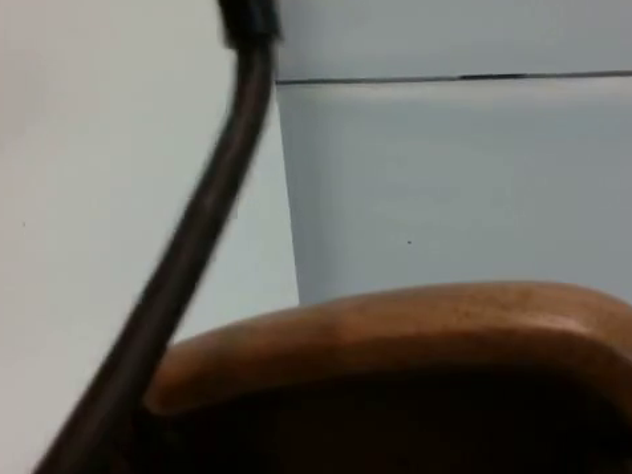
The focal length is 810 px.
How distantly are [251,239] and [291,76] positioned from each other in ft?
0.394

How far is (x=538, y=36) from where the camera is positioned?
0.460m

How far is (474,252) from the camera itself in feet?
1.722

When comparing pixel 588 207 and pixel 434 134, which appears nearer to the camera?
pixel 588 207

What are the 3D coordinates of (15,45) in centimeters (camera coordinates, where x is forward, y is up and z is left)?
(36.3, 8.3, 13.1)

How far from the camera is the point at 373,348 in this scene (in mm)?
113

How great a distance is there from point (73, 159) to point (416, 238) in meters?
0.241

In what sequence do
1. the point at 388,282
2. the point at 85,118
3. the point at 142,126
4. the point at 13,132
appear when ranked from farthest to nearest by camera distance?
the point at 388,282
the point at 142,126
the point at 85,118
the point at 13,132

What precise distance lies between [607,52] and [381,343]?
1.239 ft

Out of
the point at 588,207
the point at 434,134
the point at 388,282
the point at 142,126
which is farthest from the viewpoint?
the point at 388,282

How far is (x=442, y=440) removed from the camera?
124 millimetres

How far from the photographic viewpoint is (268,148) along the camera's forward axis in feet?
1.752

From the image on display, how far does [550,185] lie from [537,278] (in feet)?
0.200

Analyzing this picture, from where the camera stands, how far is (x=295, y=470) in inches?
5.15

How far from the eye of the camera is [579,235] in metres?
0.480

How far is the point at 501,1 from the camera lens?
46.7 centimetres

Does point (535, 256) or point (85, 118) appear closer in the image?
point (85, 118)

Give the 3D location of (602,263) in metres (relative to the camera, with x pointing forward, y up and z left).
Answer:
(0.477, -0.016, -0.170)

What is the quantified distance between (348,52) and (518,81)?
0.382 feet

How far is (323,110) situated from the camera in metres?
0.555

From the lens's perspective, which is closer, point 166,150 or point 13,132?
point 13,132

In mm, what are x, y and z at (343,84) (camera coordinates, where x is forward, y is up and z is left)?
(540, 101, -18)

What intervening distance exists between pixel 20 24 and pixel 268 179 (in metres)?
0.205
